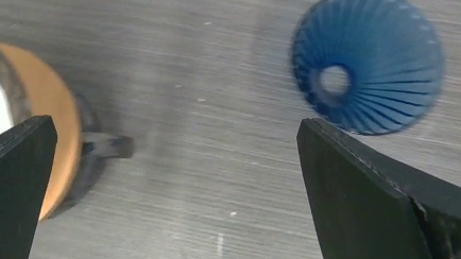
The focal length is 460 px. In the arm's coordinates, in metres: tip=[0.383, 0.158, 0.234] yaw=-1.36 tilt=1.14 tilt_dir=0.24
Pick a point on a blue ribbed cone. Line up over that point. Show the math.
Blue ribbed cone: pixel (364, 34)
Going straight down, the gripper lands at: (198, 167)
Offset right in the picture ≈ 0.117 m
Offset up in the picture ≈ 0.083 m
Picture right, in the arm's axes = (cos(yaw), sin(yaw)) = (cos(-1.36), sin(-1.36)) = (0.209, -0.978)
Picture up, in the arm's axes = (-sin(yaw), cos(yaw)) = (0.978, 0.209)
Move = offset right · picture right + offset up · picture up = 0.117 · (0.209, -0.978) + 0.083 · (0.978, 0.209) = (0.106, -0.097) m
Target = tip + move = (0.383, 0.158) + (0.106, -0.097) = (0.489, 0.061) m
Distance to move = √(0.106² + (-0.097)²) = 0.144 m
Lined up to begin with (within 0.02 m)? 0.144 ≥ 0.02, so no
